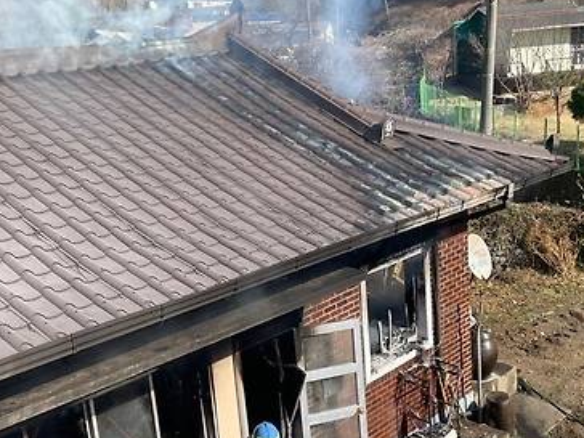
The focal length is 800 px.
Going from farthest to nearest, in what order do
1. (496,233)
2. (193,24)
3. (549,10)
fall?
1. (549,10)
2. (496,233)
3. (193,24)

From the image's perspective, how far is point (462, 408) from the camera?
1008 cm

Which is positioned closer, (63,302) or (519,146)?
(63,302)

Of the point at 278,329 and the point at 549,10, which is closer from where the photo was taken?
the point at 278,329

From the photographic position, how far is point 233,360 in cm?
718

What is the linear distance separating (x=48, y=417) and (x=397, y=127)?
5412mm

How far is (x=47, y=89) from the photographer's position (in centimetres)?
857

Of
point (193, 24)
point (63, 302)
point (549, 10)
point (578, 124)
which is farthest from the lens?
point (549, 10)

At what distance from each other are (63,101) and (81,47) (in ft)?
3.21

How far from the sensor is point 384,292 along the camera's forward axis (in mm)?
9296

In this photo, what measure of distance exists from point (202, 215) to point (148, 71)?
3234 mm

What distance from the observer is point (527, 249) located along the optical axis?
17.1 m

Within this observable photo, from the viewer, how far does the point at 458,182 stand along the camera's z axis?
855cm

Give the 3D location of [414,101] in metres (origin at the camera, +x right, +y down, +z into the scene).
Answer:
(4.40, -4.18, 28.73)

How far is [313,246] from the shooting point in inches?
270

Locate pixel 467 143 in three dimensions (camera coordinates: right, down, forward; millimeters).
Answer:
(2089, -892, 9497)

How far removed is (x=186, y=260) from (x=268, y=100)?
3898 millimetres

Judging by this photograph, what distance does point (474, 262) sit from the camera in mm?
10061

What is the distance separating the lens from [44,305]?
17.7 ft

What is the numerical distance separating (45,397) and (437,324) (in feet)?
17.6

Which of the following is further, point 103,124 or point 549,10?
point 549,10

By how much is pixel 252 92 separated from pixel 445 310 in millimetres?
3527

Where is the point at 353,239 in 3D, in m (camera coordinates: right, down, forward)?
(0.55, 0.19, 7.10)
